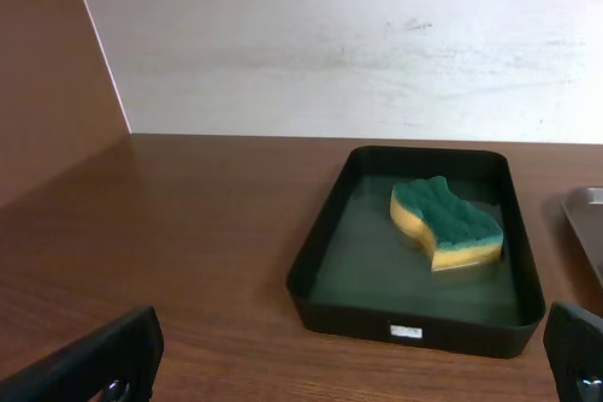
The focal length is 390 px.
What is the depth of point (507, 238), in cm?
38.2
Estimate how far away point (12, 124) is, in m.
0.520
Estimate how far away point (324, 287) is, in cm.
34.0
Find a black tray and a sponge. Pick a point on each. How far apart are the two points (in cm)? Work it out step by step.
Black tray: pixel (370, 294), depth ≈ 33.0 cm
Sponge: pixel (457, 232), depth ≈ 35.1 cm
Difference in the image plane ≈ 9.4 cm
Depth difference = 35.1 - 33.0 = 2.1 cm
Distance = sqrt(difference in the image plane^2 + depth difference^2) = sqrt(9.4^2 + 2.1^2) = 9.6 cm
